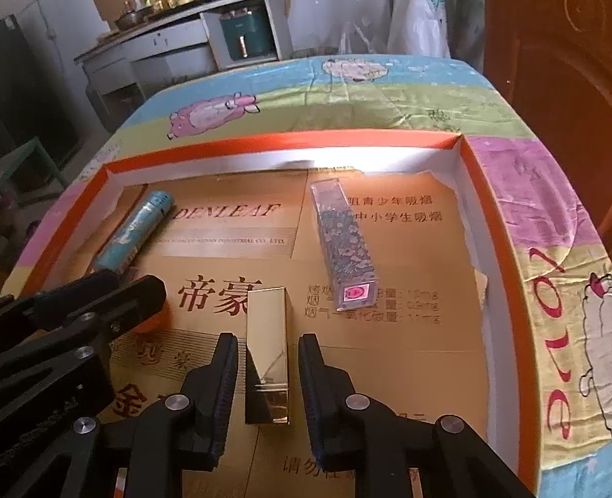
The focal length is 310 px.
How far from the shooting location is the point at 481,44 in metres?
0.953

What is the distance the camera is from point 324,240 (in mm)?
161

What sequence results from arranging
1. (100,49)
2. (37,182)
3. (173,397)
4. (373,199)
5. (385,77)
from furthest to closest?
(37,182)
(100,49)
(385,77)
(373,199)
(173,397)

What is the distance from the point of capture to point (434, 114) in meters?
0.270

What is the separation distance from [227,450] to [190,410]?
0.205 ft

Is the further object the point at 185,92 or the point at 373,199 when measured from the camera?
the point at 185,92

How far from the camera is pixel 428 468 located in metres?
0.061

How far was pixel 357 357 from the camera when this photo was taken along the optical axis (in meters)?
0.134

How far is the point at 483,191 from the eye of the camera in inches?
6.14

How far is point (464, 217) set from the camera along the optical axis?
0.174 meters

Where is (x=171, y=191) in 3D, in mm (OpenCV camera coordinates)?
(-109, -48, 236)

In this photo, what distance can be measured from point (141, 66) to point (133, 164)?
169.2 cm

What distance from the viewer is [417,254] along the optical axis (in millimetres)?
164

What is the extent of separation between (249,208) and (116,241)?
95mm

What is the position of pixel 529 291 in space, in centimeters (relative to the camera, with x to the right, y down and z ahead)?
(12.8, 2.2, 14.3)

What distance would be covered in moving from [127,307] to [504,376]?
0.547ft

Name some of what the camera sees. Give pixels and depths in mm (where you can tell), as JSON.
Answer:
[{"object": "teal packet", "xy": [134, 232], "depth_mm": 189}, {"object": "gold rectangular box", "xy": [267, 350], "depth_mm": 122}, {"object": "clear case", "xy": [344, 245]}, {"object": "green stool", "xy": [24, 164]}]

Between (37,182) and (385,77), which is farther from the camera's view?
(37,182)
